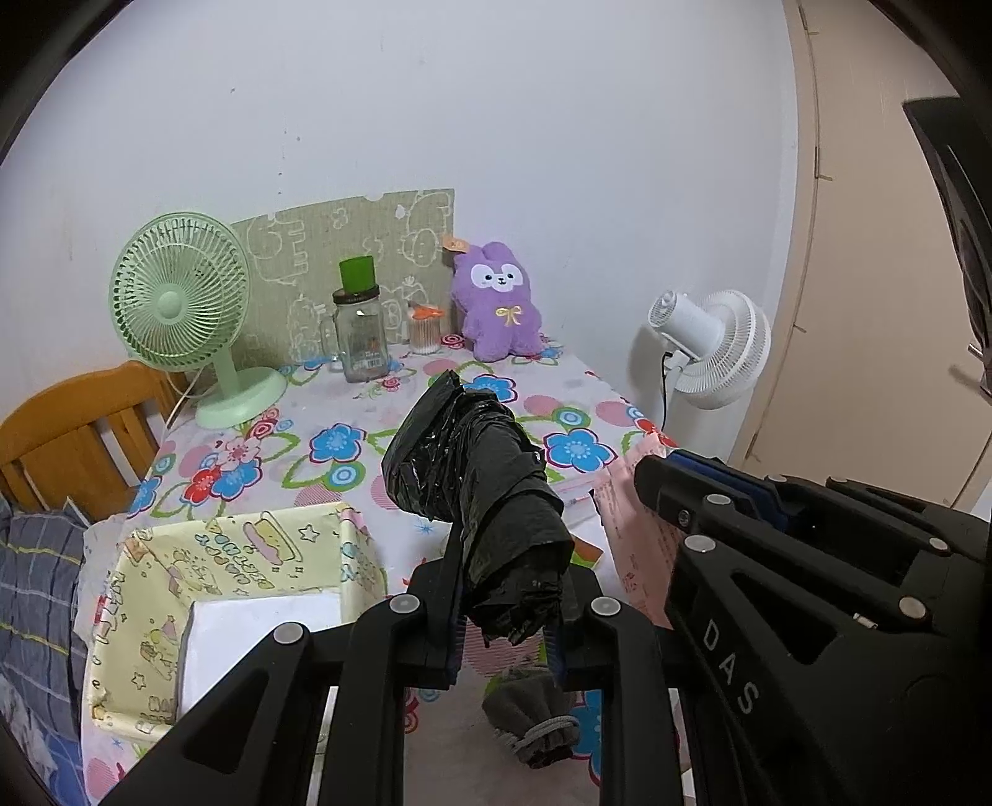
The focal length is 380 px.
Teleop here, how wide is the purple plush bunny at pixel [490, 286] so I can set the jaws?
A) 9.3 in
B) 4.6 in
Answer: B
So how far is the purple plush bunny at pixel [490, 286] from the black plastic bag roll at pixel [473, 454]?
A) 41.7 in
B) 81.4 in
C) 10.9 in
D) 21.3 in
Answer: D
In terms of depth, which comes first from the camera: the black plastic bag roll at pixel [473, 454] or the purple plush bunny at pixel [490, 286]?
A) the black plastic bag roll
B) the purple plush bunny
Answer: A
